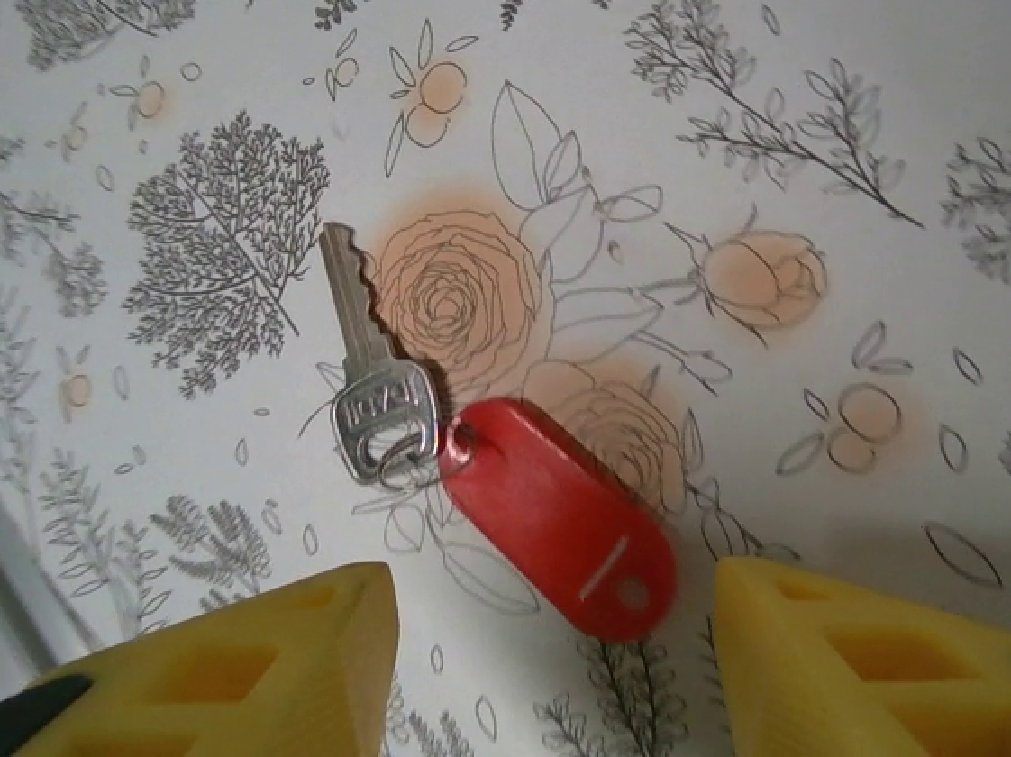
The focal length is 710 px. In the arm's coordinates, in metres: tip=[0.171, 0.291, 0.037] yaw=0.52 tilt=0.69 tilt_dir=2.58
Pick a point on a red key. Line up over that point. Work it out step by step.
Red key: pixel (518, 476)
Spot straight below the gripper: (603, 563)
Offset right in the picture ≈ -0.014 m
Offset up in the picture ≈ 0.014 m
Picture right, in the arm's axes = (cos(yaw), sin(yaw)) = (cos(0.52), sin(0.52)) = (0.868, 0.497)
Picture up, in the arm's axes = (-sin(yaw), cos(yaw)) = (-0.497, 0.868)
Move = offset right * picture right + offset up * picture up = -0.014 * (0.868, 0.497) + 0.014 * (-0.497, 0.868) = (-0.019, 0.005) m
Target = tip + move = (0.171, 0.291) + (-0.019, 0.005) = (0.152, 0.296) m
Distance to move = sqrt((-0.019)^2 + 0.005^2) = 0.01965 m
Lined up before the move (within 0.02 m)? 0.01965 < 0.02, so yes
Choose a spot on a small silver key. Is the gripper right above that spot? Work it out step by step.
Small silver key: pixel (386, 395)
Spot straight below the gripper: (603, 563)
Offset right in the picture ≈ -0.041 m
Offset up in the picture ≈ 0.028 m
Picture right, in the arm's axes = (cos(yaw), sin(yaw)) = (cos(0.52), sin(0.52)) = (0.868, 0.497)
Picture up, in the arm's axes = (-sin(yaw), cos(yaw)) = (-0.497, 0.868)
Move = offset right * picture right + offset up * picture up = -0.041 * (0.868, 0.497) + 0.028 * (-0.497, 0.868) = (-0.050, 0.004) m
Target = tip + move = (0.171, 0.291) + (-0.050, 0.004) = (0.121, 0.295) m
Distance to move = sqrt((-0.050)^2 + 0.004^2) = 0.050 m
Lined up (within 0.02 m)? 0.050 >= 0.02, so no
